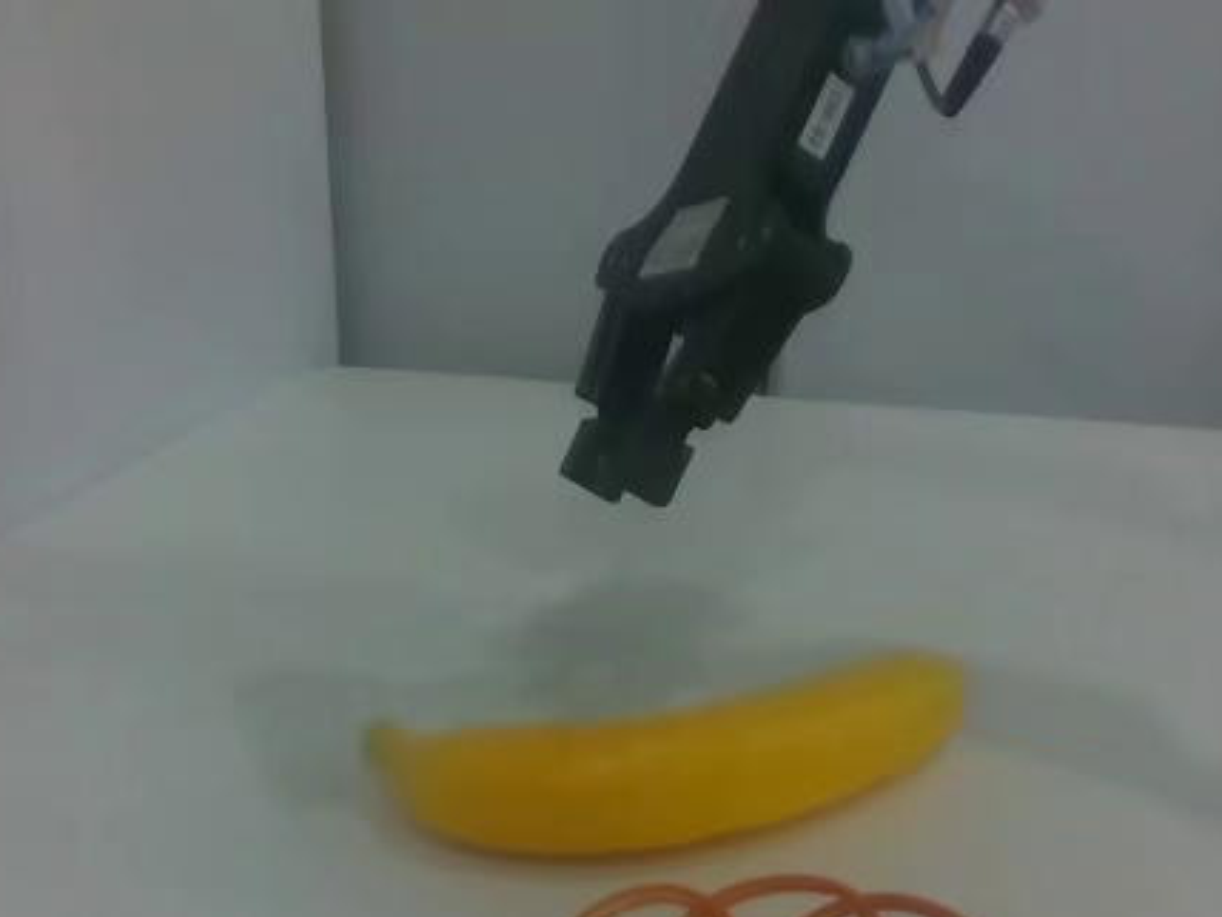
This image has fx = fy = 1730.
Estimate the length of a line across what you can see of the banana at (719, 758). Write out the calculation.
Actual size ≈ 17.2 cm
Edges: (402, 802), (955, 727)
Apparent size = √((955 − 402)² + (802 − 727)²) = 558 px
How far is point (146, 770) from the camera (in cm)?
53.7
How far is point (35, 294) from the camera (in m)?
0.741
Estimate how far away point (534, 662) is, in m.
0.605
